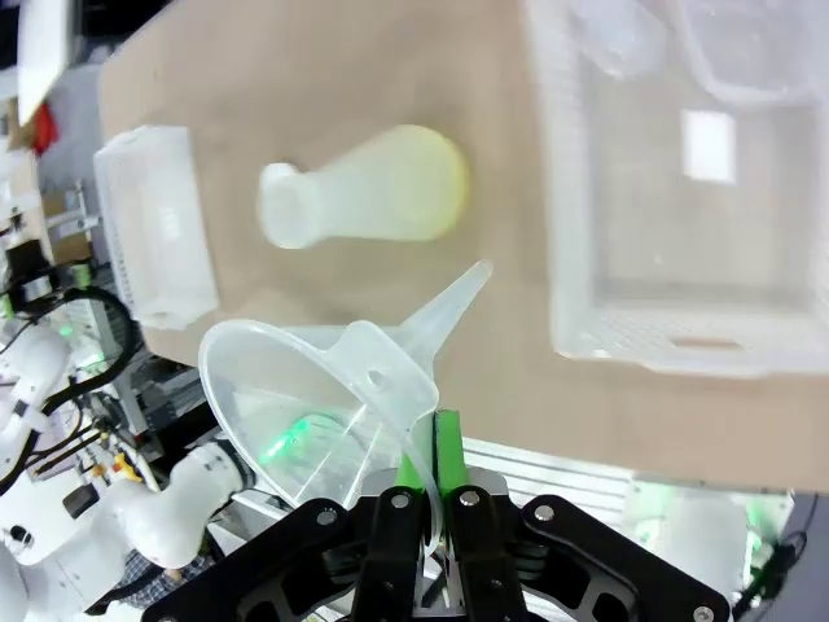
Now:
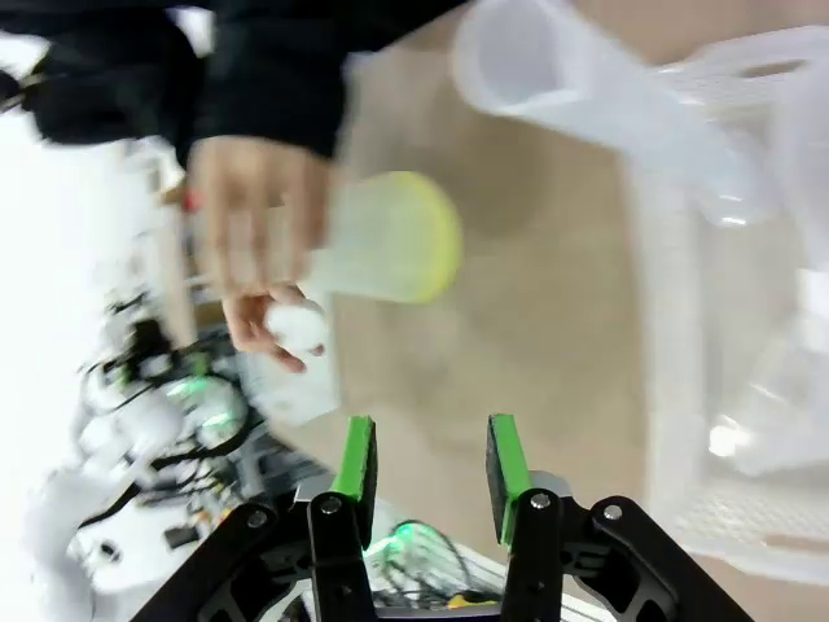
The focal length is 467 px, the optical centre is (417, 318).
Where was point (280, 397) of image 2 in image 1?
[158, 305]
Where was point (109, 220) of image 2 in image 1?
out of view
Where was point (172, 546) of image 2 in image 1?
[74, 514]
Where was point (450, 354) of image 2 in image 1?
hidden
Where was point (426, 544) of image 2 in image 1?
[324, 434]
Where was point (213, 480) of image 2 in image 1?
[97, 430]
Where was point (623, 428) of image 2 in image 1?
[516, 264]
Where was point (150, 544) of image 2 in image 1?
[56, 519]
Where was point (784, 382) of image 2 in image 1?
[667, 207]
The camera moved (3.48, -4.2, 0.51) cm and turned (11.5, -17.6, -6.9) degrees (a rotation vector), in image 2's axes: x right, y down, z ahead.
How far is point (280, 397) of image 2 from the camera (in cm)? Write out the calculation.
Same point in image 1: (158, 305)
Lens distortion: too large to triangulate
Estimated depth ≈ 78.2 cm
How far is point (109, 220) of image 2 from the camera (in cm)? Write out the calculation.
Same point in image 1: out of view, so can't triangulate
Estimated depth ≈ 342.7 cm
